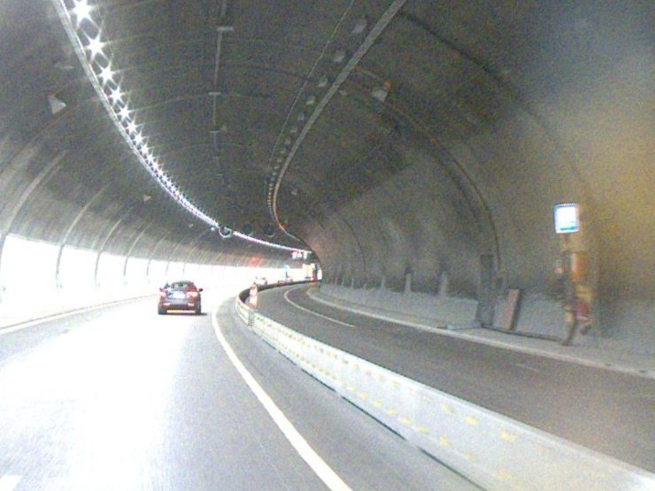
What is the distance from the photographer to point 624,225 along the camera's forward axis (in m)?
32.0

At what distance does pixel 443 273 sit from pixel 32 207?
16.4m

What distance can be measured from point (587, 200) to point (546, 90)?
142 inches

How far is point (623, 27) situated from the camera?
25640 mm

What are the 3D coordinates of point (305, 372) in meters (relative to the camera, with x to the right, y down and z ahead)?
(-0.37, 2.06, 24.23)

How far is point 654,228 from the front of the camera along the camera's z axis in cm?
3008

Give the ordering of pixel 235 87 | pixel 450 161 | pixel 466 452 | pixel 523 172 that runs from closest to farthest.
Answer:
pixel 466 452 < pixel 523 172 < pixel 450 161 < pixel 235 87

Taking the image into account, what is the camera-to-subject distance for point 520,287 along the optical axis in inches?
1637

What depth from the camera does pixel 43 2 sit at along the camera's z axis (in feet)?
98.1

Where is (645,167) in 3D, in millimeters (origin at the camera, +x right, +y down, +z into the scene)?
(6325, -1478, 29482)

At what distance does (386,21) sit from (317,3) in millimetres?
2252

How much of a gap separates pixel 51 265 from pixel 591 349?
142 feet

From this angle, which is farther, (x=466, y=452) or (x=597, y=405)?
(x=597, y=405)

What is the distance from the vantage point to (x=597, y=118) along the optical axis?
30.4 m

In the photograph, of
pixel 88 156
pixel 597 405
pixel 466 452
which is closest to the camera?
pixel 466 452

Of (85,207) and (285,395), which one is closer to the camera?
(285,395)

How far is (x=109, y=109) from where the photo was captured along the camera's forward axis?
4918 centimetres

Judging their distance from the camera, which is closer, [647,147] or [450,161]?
[647,147]

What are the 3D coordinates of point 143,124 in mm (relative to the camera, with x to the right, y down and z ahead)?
(-7586, -4789, 58864)

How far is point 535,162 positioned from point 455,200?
1192cm

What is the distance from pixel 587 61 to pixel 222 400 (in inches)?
513

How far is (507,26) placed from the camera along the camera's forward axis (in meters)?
29.9

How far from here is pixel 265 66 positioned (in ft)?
152
